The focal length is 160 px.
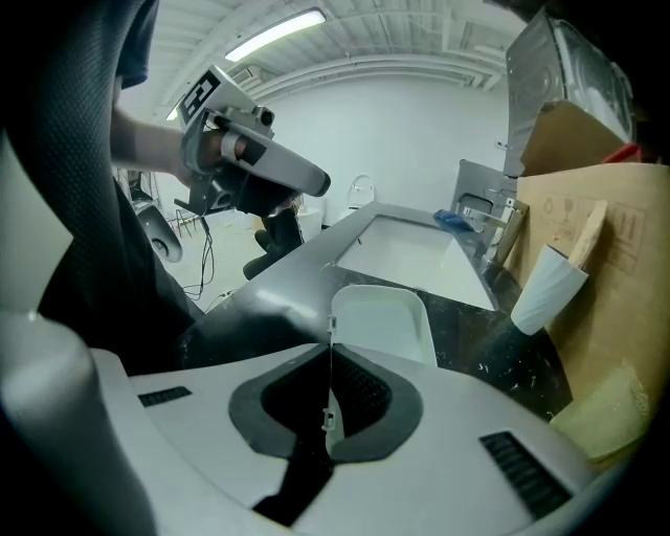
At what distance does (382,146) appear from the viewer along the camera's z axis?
1.864 meters

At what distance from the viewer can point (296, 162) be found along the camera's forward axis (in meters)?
0.120

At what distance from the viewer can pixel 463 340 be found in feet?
0.483

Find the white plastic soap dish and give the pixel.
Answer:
(381, 318)

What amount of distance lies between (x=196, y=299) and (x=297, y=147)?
2.725 meters

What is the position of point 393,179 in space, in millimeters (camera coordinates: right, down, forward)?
(837, -1225, 2018)

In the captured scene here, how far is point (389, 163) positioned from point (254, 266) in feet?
7.094

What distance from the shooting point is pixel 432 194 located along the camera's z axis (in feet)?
6.152

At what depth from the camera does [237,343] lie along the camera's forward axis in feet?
0.457

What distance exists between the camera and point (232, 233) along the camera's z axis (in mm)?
2623

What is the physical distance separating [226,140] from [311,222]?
7.881 ft

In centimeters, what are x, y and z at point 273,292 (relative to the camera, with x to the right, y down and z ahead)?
(-8.3, 3.7, 20.9)

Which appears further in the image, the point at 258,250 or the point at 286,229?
the point at 258,250

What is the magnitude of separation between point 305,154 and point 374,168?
1206 millimetres

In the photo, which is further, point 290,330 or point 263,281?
point 263,281

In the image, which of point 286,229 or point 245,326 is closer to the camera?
point 245,326

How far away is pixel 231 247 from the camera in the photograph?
2.197 metres

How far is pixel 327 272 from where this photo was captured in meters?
0.256
